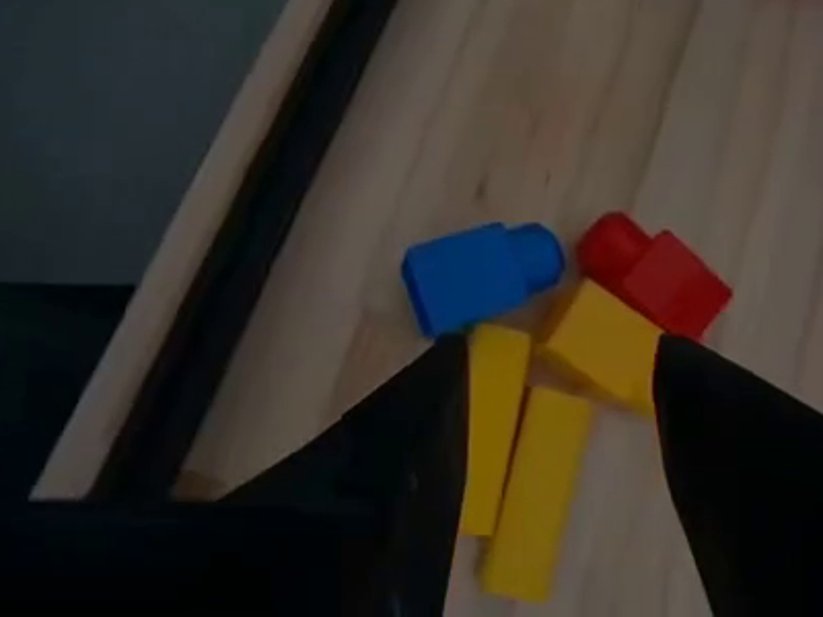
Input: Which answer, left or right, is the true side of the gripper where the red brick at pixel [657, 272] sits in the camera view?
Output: right
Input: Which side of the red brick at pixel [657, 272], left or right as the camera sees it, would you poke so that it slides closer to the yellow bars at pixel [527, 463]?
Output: right
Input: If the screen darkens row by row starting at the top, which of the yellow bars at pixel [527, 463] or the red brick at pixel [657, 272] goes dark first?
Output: the red brick
